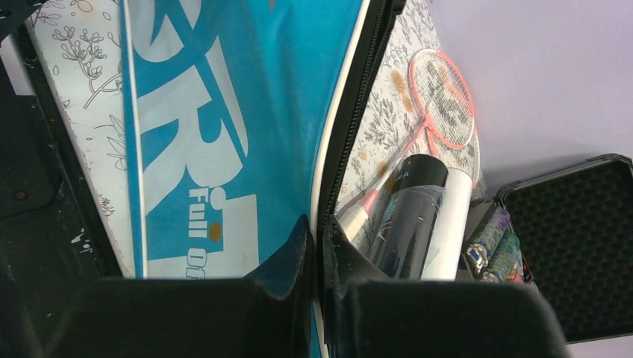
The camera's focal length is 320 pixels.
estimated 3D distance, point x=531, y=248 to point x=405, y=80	40.3 cm
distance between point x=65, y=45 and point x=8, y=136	7.7 cm
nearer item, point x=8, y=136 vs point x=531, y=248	Point x=8, y=136
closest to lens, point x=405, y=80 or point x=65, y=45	Point x=65, y=45
